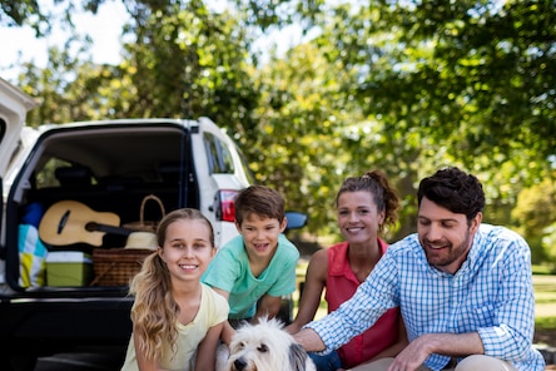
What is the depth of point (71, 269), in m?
5.492
